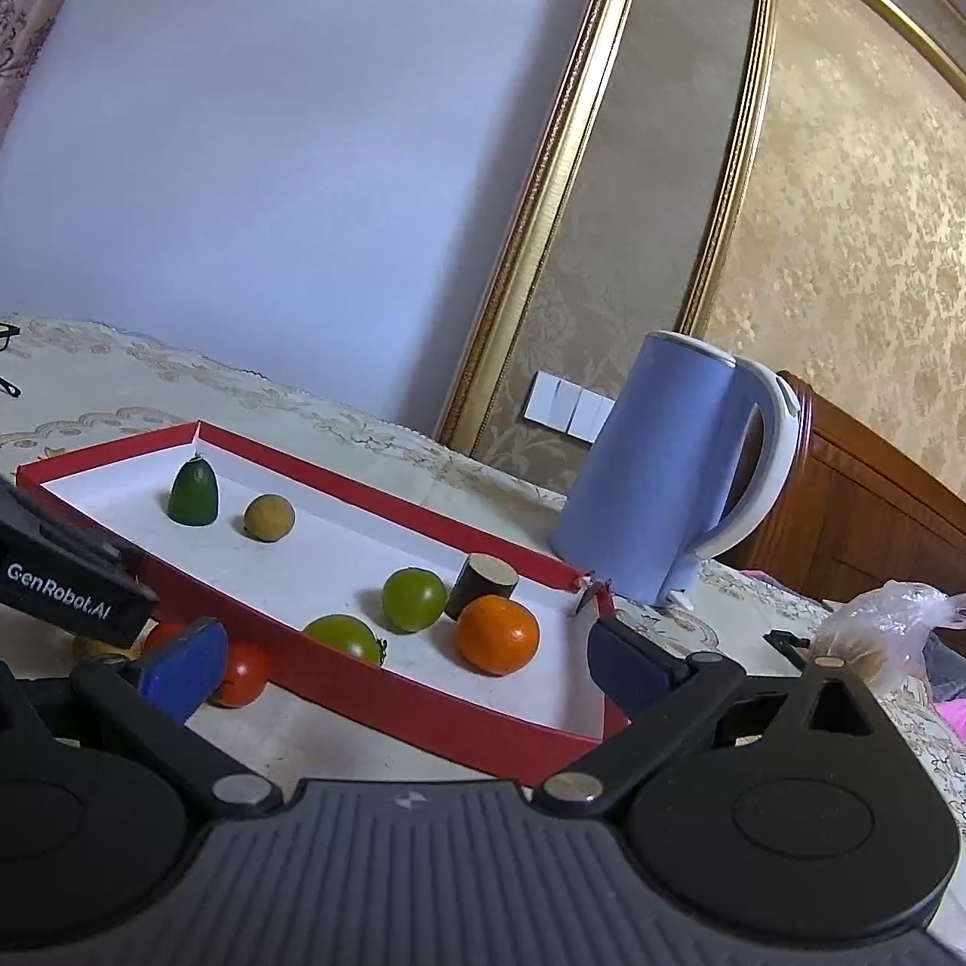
Question: Bucketing x into two bins where bin 0 is the right half, which does the red fruit at (245, 678) fall in, column 1 or column 0?
Answer: column 1

Question: Suppose scene points in front of the lens get negative z values. Which object's z is the maximum of the two, the red fruit at (245, 678) or the small green fruit at (195, 487)?
Answer: the red fruit

